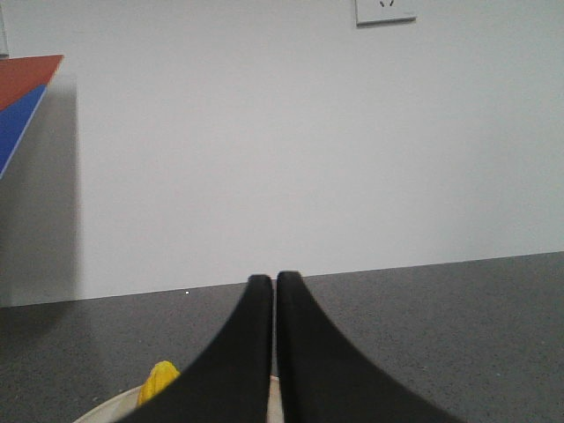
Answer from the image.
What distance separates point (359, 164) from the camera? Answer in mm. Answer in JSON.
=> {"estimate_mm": 643}
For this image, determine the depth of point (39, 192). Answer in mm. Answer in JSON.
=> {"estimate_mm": 641}
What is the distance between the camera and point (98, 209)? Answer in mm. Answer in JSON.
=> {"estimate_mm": 645}
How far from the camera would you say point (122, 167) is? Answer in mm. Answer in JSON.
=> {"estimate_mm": 635}
